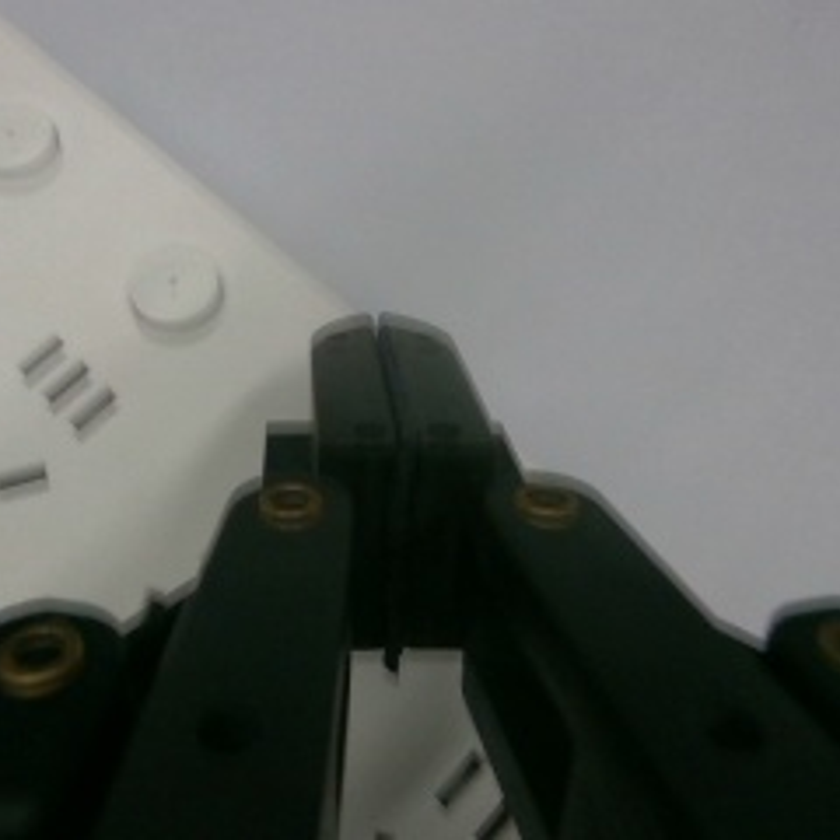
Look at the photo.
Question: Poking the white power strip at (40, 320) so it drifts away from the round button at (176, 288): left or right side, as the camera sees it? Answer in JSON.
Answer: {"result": "right"}

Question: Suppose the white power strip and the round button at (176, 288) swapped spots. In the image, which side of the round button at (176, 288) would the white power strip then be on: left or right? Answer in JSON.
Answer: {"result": "right"}

